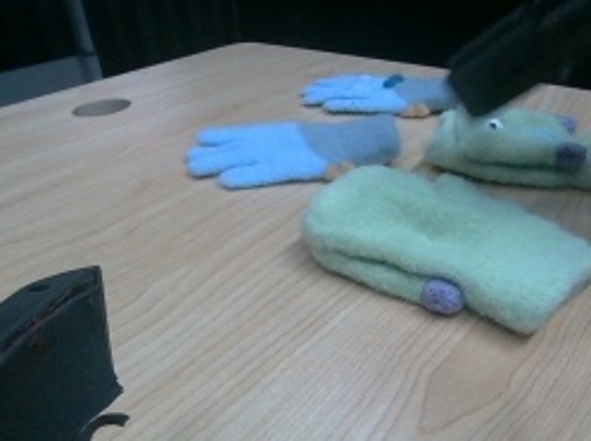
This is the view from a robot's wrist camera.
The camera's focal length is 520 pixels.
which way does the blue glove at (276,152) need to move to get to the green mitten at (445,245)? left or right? right
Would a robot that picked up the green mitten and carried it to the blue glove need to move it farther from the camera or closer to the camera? farther
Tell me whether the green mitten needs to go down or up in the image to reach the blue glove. up
